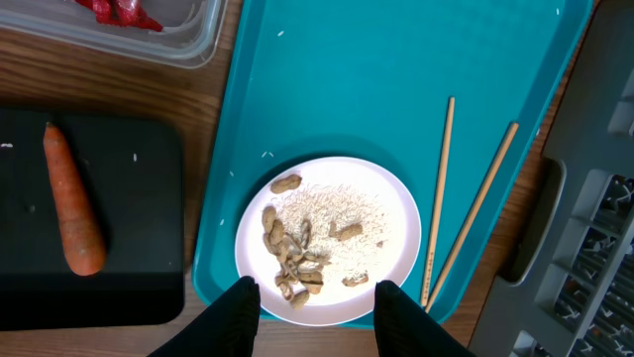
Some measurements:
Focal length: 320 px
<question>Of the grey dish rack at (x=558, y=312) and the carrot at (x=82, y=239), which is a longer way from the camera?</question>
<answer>The grey dish rack.</answer>
